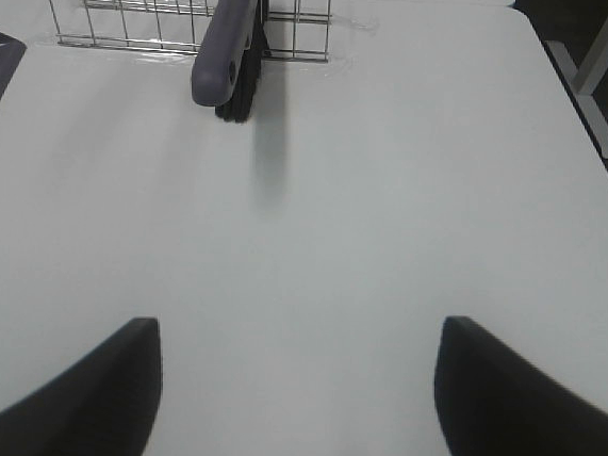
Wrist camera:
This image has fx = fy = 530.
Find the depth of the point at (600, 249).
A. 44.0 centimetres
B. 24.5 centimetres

A

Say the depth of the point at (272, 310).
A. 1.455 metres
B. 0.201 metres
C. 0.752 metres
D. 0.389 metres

D

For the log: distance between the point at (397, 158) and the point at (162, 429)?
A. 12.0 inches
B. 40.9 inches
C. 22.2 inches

A

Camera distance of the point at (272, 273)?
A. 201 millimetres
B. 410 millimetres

B

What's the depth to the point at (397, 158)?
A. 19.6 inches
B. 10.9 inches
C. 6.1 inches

A

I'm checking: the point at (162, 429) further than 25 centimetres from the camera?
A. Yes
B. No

A

